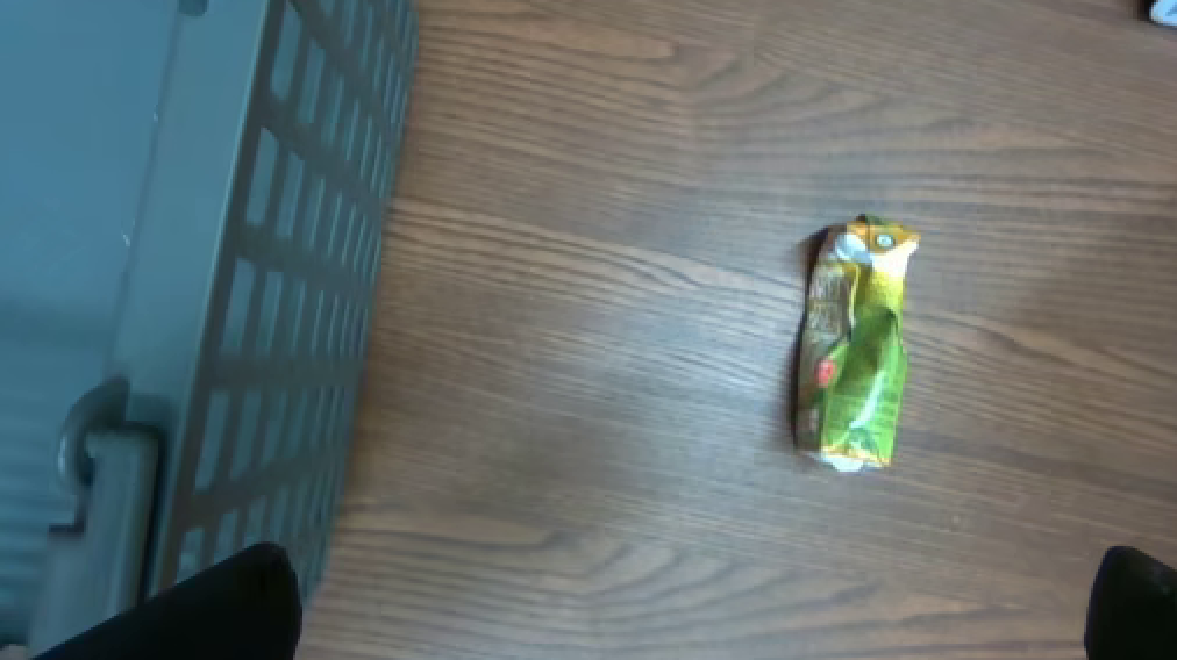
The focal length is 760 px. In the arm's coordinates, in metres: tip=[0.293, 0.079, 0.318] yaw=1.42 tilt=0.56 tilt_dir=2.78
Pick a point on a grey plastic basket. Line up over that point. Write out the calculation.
Grey plastic basket: at (175, 77)
Spot straight below the gripper: (606, 435)
Error right in the picture ≈ -0.110 m
Error up in the picture ≈ 0.098 m
Picture right, in the arm's axes = (cos(yaw), sin(yaw)) = (cos(1.42), sin(1.42)) = (0.150, 0.989)
Picture up, in the arm's axes = (-sin(yaw), cos(yaw)) = (-0.989, 0.150)
Move = error right * picture right + error up * picture up = -0.110 * (0.150, 0.989) + 0.098 * (-0.989, 0.150) = (-0.113, -0.094) m
Goal = tip + move = (0.293, 0.079) + (-0.113, -0.094) = (0.180, -0.015) m
Length of the move = sqrt((-0.113)^2 + (-0.094)^2) = 0.147 m
Lined up already (within 0.02 m)? 0.147 >= 0.02, so no
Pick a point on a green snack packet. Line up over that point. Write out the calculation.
Green snack packet: at (852, 356)
Spot straight below the gripper: (606, 435)
Error right in the picture ≈ 0.125 m
Error up in the picture ≈ 0.042 m
Picture right, in the arm's axes = (cos(yaw), sin(yaw)) = (cos(1.42), sin(1.42)) = (0.150, 0.989)
Picture up, in the arm's axes = (-sin(yaw), cos(yaw)) = (-0.989, 0.150)
Move = error right * picture right + error up * picture up = 0.125 * (0.150, 0.989) + 0.042 * (-0.989, 0.150) = (-0.023, 0.130) m
Goal = tip + move = (0.293, 0.079) + (-0.023, 0.130) = (0.270, 0.209) m
Length of the move = sqrt((-0.023)^2 + 0.130^2) = 0.132 m
Lined up already (within 0.02 m)? 0.132 >= 0.02, so no
